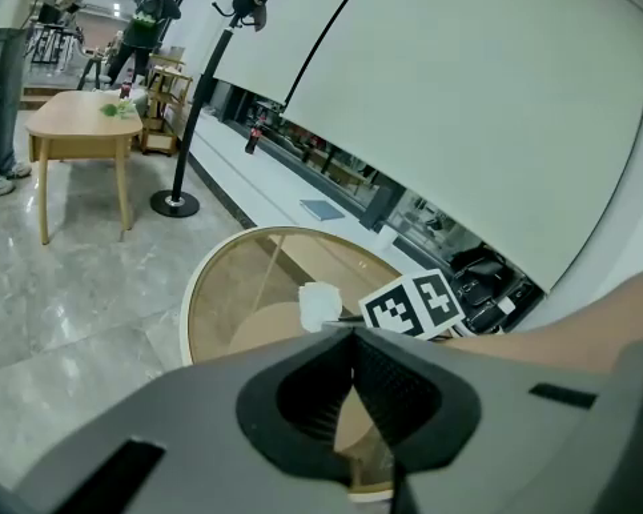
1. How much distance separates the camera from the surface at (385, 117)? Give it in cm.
77.1 cm
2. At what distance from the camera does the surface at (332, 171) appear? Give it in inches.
70.0 in
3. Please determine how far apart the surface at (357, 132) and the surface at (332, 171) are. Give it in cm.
93.3 cm
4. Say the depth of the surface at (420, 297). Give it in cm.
18.2 cm
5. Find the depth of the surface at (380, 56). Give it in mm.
684 mm
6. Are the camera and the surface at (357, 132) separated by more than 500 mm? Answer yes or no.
Yes
